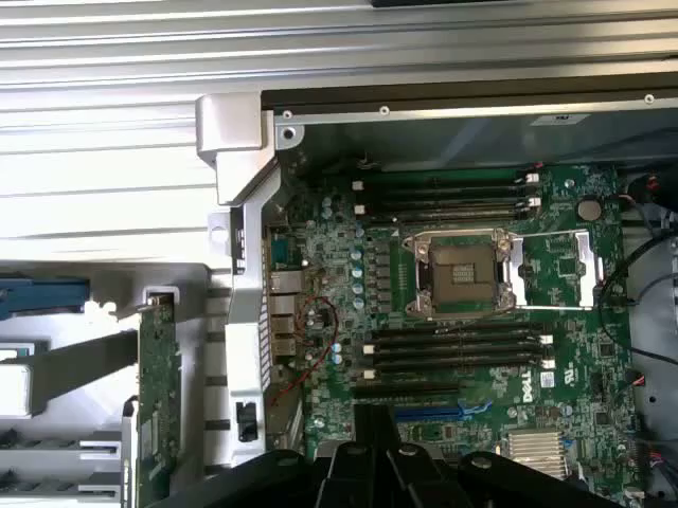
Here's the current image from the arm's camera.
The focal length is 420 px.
The distance between the lens and the motherboard at (339, 233) is 36.4 centimeters.
The distance between the lens and the surface at (190, 367) is 37.3 centimeters.
The distance between the lens and the surface at (67, 150) is 38.8 centimeters.
The distance between the lens and the surface at (607, 51) is 38.0 centimeters.
The distance between the lens and the surface at (649, 351) is 36.0 centimeters.
The distance between the lens and the surface at (307, 68) is 38.7 centimeters.
The distance between the camera and the surface at (389, 351) comes out to 35.7 centimeters.
